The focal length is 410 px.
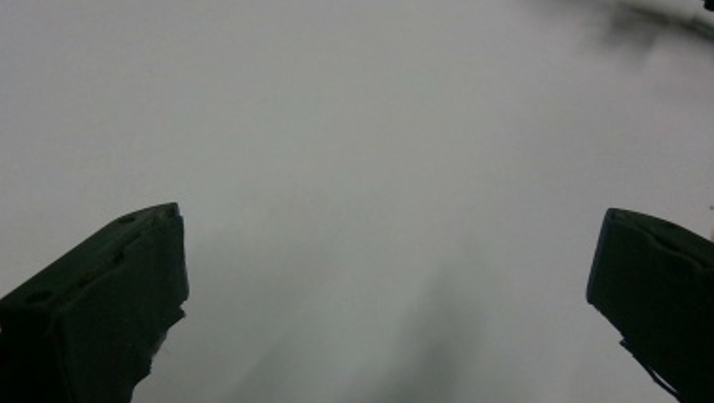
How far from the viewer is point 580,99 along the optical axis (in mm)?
278

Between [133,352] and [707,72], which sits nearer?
[133,352]

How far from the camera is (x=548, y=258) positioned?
0.588 ft

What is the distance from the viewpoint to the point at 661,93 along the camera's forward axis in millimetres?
310

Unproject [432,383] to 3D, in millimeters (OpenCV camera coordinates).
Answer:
(25, 59, 133)

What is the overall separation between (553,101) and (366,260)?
0.187m

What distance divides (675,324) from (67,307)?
0.096m

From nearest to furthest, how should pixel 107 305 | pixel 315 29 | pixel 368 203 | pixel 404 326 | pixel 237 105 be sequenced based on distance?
pixel 107 305, pixel 404 326, pixel 368 203, pixel 237 105, pixel 315 29

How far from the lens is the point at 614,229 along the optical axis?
8.3 centimetres

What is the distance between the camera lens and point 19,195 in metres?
0.144

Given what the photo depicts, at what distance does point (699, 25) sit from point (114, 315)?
0.566 metres

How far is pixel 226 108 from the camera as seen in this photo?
197 millimetres

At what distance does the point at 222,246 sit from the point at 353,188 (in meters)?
0.061

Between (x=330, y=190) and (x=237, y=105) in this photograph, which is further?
(x=237, y=105)

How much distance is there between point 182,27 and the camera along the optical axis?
234mm

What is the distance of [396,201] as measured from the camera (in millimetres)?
181

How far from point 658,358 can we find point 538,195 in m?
0.138

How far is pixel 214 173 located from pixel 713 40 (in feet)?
1.611

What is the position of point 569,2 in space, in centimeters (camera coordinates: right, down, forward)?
(20.1, -18.8, 39.3)

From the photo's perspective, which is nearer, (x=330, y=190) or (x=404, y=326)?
(x=404, y=326)

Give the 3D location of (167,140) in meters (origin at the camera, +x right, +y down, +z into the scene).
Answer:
(-0.082, -0.026, 0.176)

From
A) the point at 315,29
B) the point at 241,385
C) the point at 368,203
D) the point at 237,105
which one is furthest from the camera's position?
the point at 315,29

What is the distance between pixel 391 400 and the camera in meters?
0.127
